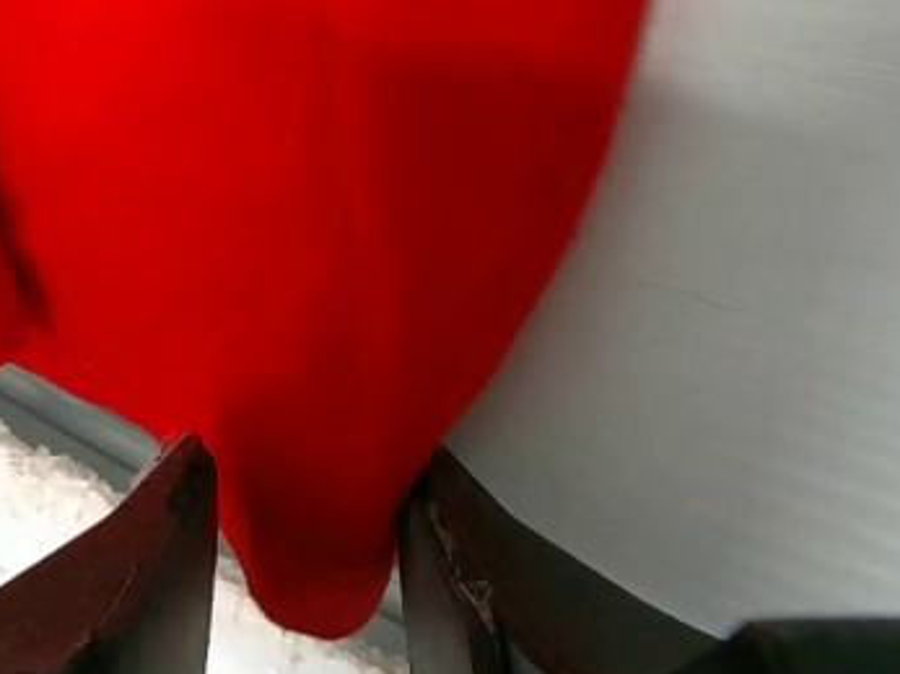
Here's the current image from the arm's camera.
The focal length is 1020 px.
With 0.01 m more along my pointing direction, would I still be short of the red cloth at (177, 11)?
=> yes
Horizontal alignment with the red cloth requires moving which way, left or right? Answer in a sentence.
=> I'd say left.
